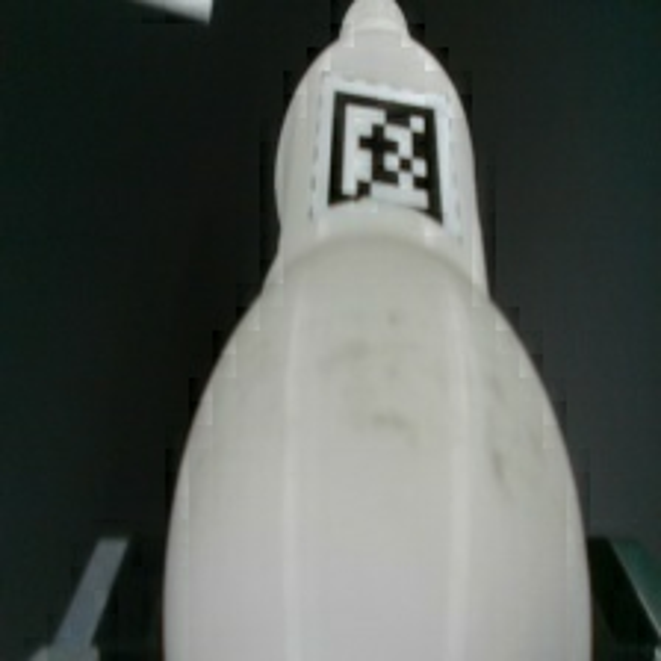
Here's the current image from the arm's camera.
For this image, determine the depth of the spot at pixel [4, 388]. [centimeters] 17.5 cm
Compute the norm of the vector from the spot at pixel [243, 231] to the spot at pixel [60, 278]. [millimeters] 74 mm
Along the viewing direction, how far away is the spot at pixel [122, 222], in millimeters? 201 mm
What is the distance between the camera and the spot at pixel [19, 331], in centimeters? 18.2 cm
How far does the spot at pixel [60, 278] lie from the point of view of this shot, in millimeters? 190 mm
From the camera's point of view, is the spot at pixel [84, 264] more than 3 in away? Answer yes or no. yes
